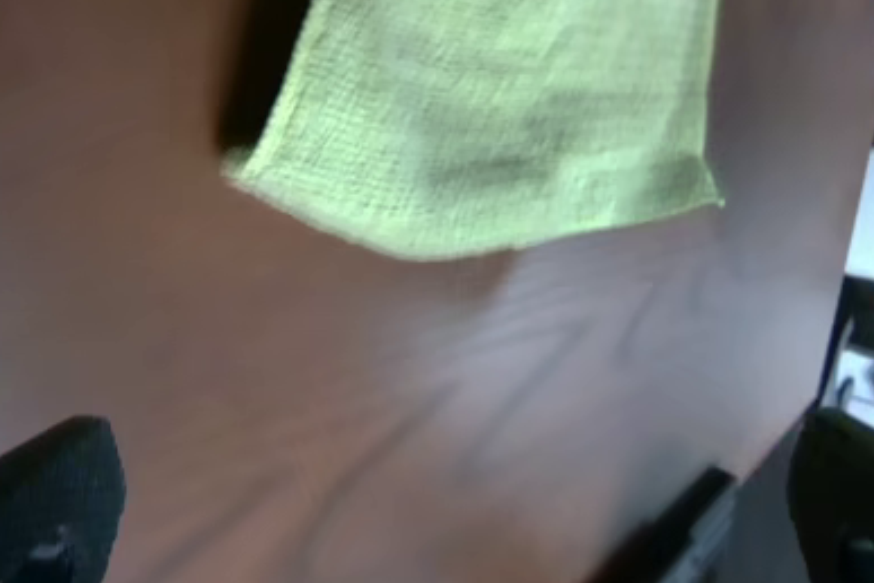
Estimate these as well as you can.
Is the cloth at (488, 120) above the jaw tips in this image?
Yes
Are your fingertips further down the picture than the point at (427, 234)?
Yes
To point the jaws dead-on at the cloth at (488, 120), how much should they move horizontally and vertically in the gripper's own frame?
Right: 0.017 meters, then down: 0.024 meters
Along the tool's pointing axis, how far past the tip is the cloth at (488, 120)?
~0.182 meters
